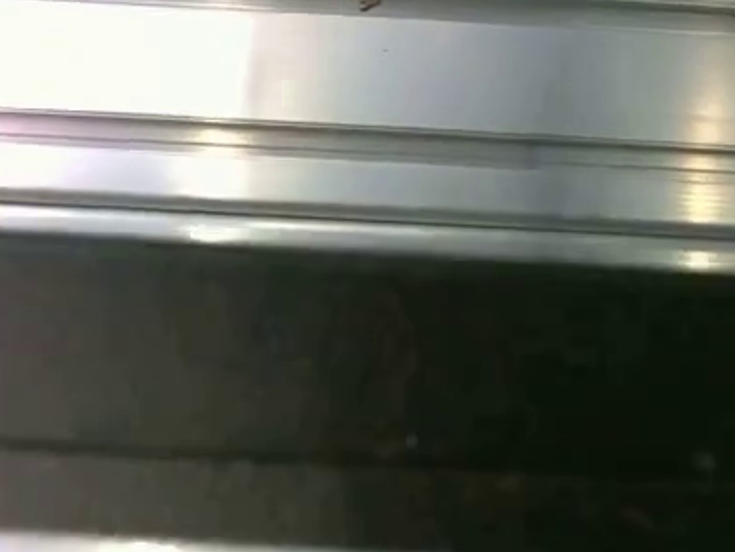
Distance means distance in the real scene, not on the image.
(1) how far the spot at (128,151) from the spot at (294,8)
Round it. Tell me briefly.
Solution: Close to 6 cm.
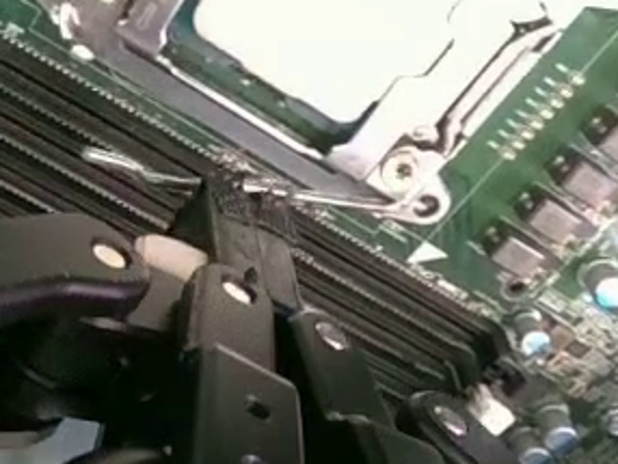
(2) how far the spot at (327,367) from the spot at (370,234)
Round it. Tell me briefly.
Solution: Close to 8 cm.
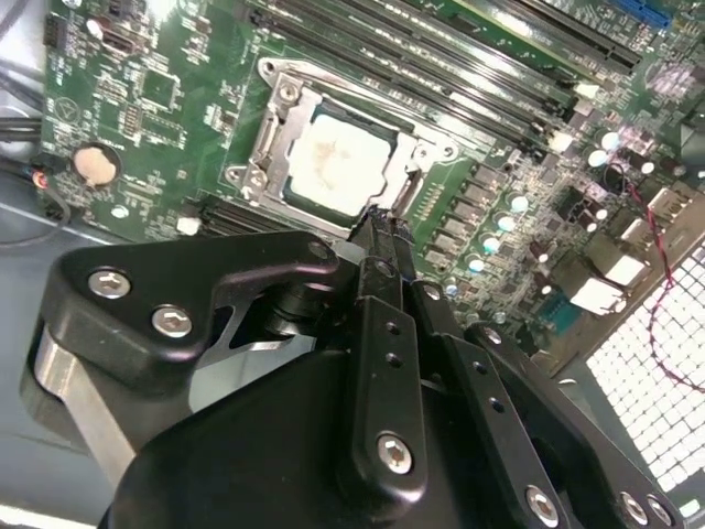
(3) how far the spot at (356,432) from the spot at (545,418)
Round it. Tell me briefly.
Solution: Close to 5 cm.
